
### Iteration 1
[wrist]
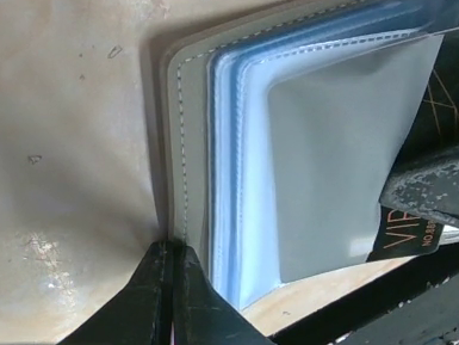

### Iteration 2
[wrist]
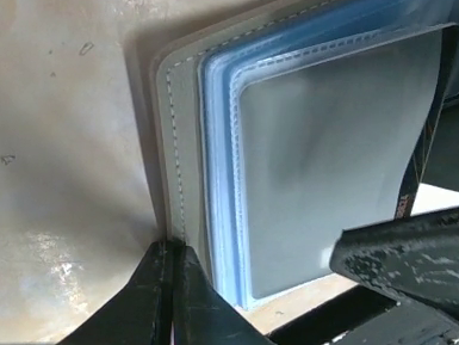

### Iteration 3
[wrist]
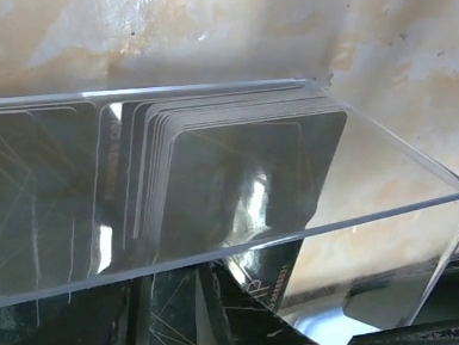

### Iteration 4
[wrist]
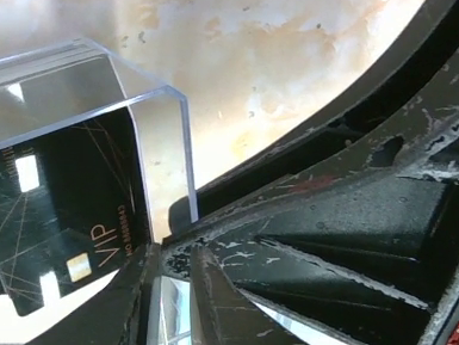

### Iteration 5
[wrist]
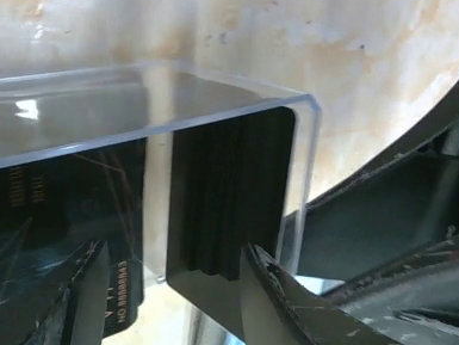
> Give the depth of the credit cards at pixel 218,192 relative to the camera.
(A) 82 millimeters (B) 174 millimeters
B
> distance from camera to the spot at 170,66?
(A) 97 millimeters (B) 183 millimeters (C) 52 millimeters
B
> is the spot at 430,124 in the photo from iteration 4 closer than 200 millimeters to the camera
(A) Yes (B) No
A
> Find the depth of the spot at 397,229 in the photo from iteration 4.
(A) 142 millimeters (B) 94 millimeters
A
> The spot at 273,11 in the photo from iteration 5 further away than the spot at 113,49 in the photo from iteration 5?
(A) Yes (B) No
A
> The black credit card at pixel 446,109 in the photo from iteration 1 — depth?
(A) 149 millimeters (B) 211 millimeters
A
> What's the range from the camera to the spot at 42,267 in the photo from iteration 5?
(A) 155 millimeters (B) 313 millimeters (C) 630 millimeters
A
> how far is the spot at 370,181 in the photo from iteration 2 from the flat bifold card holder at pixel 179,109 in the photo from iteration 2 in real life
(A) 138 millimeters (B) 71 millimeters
B
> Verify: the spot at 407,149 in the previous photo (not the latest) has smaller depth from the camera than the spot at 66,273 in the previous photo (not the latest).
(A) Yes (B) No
A
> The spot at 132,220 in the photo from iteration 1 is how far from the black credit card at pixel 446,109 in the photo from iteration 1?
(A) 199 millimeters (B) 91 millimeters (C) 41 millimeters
B
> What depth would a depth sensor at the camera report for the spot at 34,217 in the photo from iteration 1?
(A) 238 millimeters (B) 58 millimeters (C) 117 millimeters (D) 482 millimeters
C
